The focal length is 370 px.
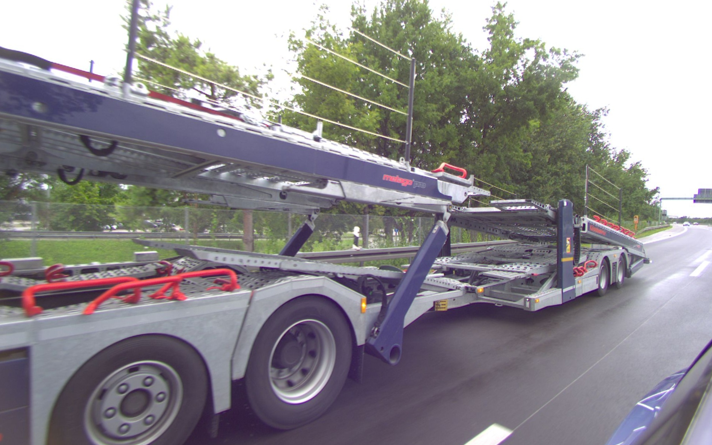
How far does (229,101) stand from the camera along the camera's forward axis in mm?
2322

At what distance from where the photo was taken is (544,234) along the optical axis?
10.7 meters

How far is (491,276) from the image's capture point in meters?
6.55

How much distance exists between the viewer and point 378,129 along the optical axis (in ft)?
10.5

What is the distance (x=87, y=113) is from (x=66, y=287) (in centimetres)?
258

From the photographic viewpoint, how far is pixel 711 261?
47.1ft

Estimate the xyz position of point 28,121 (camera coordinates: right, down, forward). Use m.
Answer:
(-1.58, -0.47, 1.77)

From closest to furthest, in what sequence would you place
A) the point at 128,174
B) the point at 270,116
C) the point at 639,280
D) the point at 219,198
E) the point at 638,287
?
1. the point at 270,116
2. the point at 128,174
3. the point at 219,198
4. the point at 638,287
5. the point at 639,280

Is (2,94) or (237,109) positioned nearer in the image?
(2,94)

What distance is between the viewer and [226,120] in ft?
7.58

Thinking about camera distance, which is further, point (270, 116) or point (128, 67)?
point (270, 116)

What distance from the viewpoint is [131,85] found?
198 centimetres

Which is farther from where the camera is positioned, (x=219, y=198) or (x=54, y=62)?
(x=219, y=198)

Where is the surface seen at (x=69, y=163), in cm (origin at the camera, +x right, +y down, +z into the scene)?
(-291, -58, 373)

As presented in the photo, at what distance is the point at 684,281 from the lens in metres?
9.56

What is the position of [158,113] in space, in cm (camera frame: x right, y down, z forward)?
(-110, -59, 206)

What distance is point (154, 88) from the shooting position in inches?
80.9

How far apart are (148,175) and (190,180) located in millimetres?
496

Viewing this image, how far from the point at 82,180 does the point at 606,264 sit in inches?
360

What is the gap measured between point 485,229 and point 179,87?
8.11 metres

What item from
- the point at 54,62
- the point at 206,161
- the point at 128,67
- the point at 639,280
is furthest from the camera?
the point at 639,280

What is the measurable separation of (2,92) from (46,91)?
159mm

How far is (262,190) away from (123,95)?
3.21m
